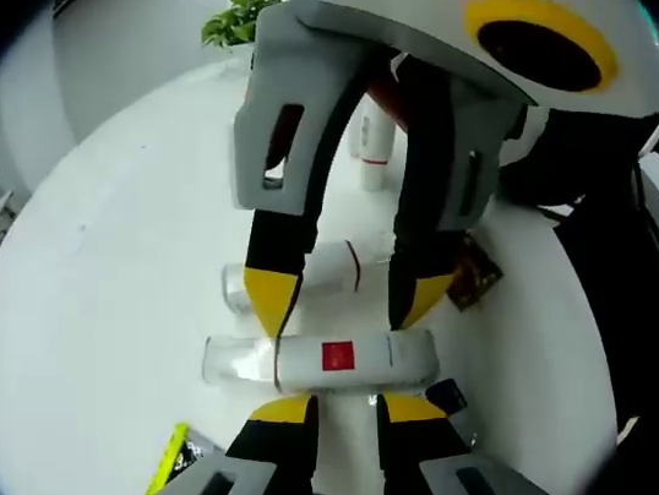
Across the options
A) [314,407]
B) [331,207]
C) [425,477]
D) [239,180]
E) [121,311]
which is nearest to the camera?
[425,477]

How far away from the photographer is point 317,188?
0.081 meters

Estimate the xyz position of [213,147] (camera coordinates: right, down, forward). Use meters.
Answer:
(-0.161, -0.142, 0.319)

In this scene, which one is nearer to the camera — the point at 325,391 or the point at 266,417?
the point at 266,417

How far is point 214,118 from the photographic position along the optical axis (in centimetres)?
40.9

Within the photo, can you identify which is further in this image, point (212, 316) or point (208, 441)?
point (212, 316)

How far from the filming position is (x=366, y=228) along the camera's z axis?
0.212 meters

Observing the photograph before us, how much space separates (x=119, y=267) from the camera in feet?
0.597

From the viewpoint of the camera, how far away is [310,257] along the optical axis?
0.505ft

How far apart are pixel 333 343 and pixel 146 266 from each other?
0.575ft

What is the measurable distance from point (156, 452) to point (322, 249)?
16.9 centimetres

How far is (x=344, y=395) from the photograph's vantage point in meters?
0.126

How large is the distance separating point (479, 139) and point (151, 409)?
0.713ft

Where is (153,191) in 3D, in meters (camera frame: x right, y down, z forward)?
(-0.211, -0.073, 0.257)

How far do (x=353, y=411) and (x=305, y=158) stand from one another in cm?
12.5

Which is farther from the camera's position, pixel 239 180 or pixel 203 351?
pixel 203 351

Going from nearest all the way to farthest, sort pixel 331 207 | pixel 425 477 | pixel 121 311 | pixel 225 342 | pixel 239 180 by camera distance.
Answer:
pixel 425 477 < pixel 239 180 < pixel 225 342 < pixel 121 311 < pixel 331 207

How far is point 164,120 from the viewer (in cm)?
45.3

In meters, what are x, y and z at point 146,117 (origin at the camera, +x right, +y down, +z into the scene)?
(-0.503, -0.376, 0.517)

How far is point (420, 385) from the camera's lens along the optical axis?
0.127 meters

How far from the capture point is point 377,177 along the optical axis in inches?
9.16

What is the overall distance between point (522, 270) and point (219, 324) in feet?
0.825

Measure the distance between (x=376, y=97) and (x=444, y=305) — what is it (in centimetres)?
13.9
